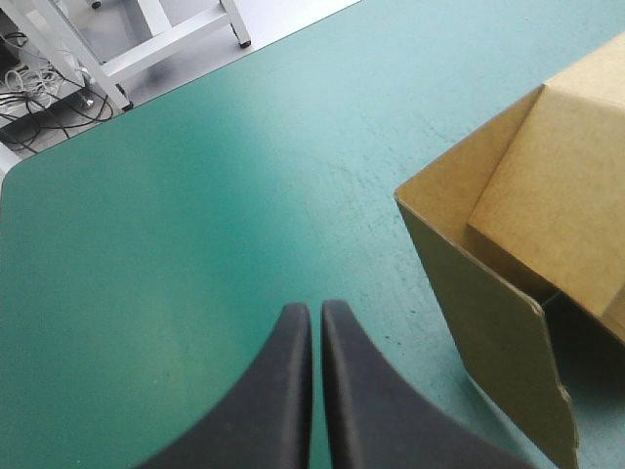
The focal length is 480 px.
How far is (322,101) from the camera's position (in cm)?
56.6

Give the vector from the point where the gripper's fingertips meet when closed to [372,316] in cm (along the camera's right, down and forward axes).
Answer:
(5.4, 5.9, 29.6)

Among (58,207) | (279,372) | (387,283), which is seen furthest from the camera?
(58,207)

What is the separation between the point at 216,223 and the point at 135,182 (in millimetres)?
136

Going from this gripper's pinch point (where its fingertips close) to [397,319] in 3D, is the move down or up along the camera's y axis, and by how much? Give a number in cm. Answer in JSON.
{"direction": "down", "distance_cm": 6.1}

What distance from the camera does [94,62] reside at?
1.751 m

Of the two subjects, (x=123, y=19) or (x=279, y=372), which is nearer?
(x=279, y=372)

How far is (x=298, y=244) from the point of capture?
0.474 meters

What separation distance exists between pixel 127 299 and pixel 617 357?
43.0 cm

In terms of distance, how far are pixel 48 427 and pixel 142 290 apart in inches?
5.59

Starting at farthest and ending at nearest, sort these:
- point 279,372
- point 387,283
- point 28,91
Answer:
point 28,91 → point 387,283 → point 279,372

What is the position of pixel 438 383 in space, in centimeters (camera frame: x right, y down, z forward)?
(10.1, 13.4, 37.5)

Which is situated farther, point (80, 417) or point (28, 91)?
point (28, 91)

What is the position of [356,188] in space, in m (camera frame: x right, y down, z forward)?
(0.049, -0.023, 0.489)

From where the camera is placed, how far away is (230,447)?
0.063 metres

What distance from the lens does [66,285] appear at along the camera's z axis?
0.523 metres

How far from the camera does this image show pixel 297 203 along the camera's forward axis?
49.9cm

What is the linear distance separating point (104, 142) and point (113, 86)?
136.0 centimetres

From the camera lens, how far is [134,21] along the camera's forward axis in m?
2.248

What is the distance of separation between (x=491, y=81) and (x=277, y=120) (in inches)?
9.36

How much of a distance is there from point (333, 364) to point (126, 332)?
1.424 ft

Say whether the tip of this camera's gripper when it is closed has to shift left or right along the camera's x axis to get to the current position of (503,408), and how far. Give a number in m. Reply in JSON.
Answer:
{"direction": "right", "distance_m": 0.137}

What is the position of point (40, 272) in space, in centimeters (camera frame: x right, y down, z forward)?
(-29.8, 6.9, 54.3)

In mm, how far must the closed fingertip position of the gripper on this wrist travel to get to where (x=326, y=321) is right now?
19

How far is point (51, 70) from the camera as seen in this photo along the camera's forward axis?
2.015 m

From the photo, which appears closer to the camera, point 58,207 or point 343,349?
point 343,349

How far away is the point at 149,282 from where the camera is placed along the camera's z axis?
1.628 feet
